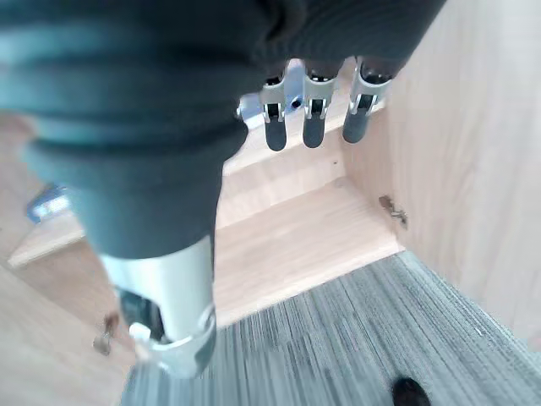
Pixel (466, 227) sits 0.353 m from the camera.
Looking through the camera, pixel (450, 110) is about 0.289 m away.
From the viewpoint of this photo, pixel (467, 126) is 0.281 m away.
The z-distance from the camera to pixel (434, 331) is 0.540 m.
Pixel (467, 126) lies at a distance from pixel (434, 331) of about 0.439 m.
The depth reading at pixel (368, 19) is 0.064 m.
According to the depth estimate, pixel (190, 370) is 0.085 m from the camera.
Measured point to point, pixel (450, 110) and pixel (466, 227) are 0.159 m apart.
